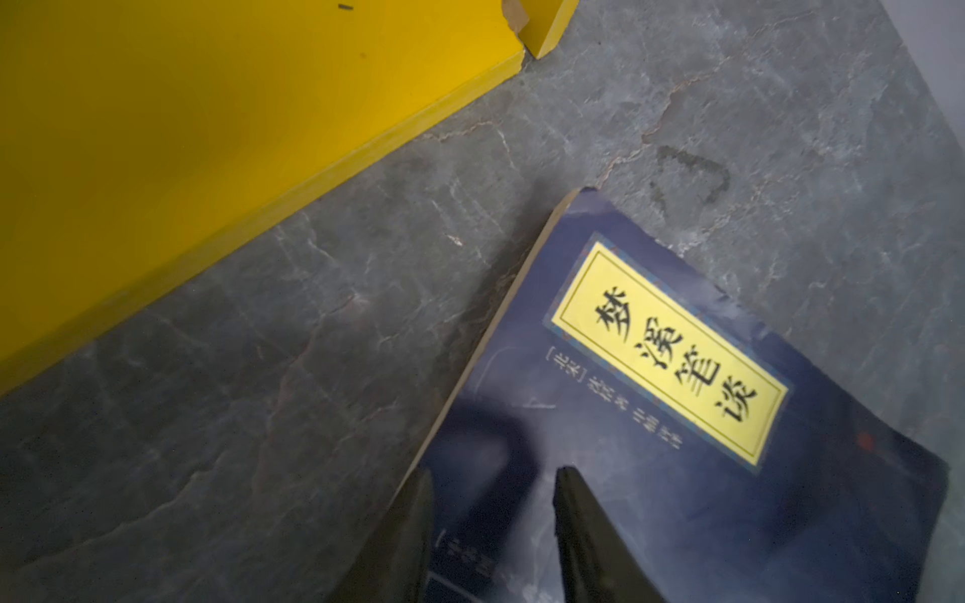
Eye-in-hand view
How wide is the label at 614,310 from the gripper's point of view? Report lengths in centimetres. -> Close to 3.3 cm.
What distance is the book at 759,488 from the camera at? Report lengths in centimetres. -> 12.6 cm, roughly.
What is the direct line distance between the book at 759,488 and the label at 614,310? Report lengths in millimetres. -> Looks like 84 mm.
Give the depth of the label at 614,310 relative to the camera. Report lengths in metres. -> Somewhere near 0.118 m.
